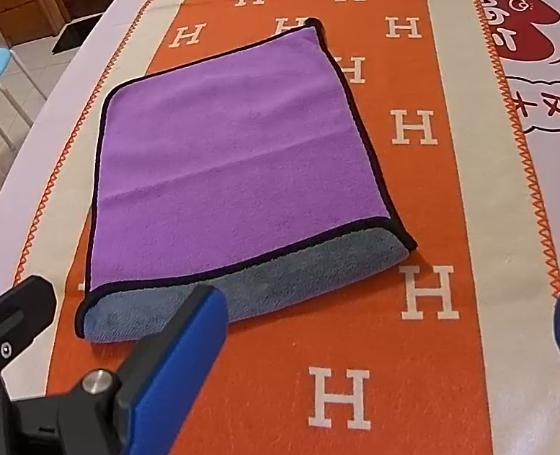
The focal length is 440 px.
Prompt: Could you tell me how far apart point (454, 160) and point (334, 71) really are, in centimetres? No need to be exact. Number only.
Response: 17

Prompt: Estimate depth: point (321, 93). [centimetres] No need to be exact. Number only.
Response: 45

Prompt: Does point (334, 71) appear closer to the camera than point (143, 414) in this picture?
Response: No.

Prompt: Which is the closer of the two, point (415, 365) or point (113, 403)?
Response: point (113, 403)

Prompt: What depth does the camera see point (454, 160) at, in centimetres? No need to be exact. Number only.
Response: 39

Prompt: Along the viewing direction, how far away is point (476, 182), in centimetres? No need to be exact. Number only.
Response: 37

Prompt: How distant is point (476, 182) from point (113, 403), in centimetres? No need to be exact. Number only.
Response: 36

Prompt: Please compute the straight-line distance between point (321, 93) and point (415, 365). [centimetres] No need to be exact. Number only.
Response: 29

